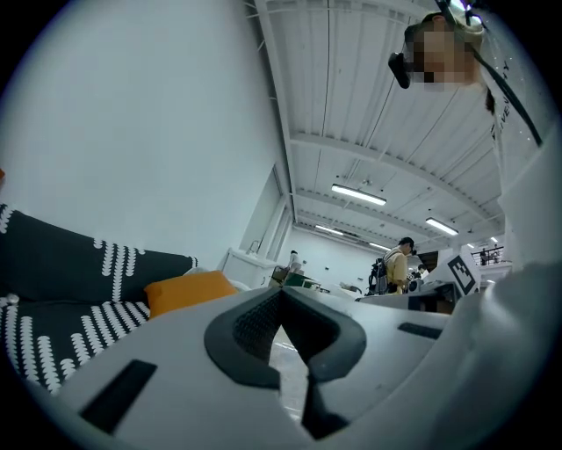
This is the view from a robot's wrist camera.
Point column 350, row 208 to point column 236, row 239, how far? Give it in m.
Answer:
3.08 m
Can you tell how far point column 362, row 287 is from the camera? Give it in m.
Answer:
4.42 m
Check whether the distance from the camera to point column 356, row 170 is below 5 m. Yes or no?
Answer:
yes
